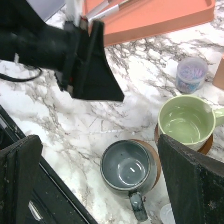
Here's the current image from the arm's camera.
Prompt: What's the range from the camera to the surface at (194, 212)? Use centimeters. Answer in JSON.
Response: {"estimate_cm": 8.8}

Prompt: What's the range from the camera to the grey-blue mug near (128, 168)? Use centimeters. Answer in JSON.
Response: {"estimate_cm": 36.7}

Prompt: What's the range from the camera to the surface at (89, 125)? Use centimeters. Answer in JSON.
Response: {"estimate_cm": 46.7}

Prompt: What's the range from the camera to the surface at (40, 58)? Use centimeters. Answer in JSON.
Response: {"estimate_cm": 23.8}

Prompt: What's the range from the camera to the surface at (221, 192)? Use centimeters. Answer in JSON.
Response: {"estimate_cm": 6.8}

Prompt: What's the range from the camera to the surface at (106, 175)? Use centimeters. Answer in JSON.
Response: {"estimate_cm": 34.1}

